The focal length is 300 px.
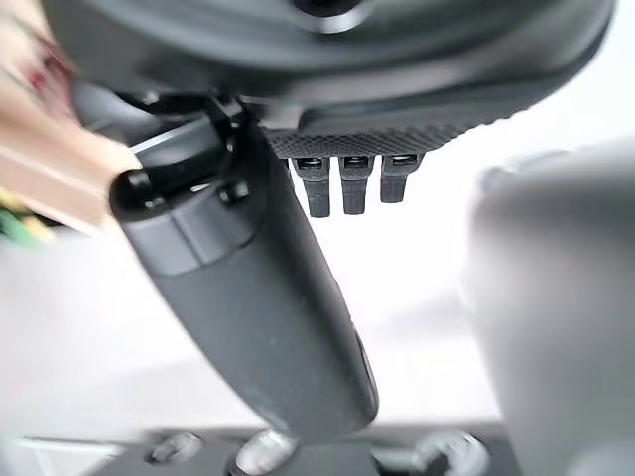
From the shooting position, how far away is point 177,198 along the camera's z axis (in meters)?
0.05

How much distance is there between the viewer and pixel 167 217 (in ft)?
0.17

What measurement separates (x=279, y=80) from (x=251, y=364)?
64mm

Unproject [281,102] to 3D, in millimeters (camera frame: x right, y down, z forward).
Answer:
(-6, -24, 50)

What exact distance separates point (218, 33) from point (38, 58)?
1.525 feet

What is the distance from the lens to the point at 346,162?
0.11m

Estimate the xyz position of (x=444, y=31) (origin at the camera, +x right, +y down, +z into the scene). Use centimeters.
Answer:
(1.7, -2.8, 3.9)

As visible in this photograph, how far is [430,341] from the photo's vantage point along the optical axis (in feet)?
2.05

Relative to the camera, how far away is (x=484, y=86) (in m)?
0.05

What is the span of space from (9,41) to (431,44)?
528 mm

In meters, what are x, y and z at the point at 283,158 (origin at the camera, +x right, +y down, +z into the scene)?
(-0.009, -0.025, 0.083)

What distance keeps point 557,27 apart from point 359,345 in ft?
0.30

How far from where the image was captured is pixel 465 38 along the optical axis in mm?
40

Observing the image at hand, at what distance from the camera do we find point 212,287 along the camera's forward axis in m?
0.06

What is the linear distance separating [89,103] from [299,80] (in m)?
0.03

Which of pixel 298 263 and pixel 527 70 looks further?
pixel 298 263

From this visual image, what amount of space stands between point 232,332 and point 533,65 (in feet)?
0.24

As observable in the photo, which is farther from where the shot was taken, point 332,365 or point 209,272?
point 332,365

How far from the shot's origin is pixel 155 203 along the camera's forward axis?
2.16 inches

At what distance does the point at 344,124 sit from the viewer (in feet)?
0.19
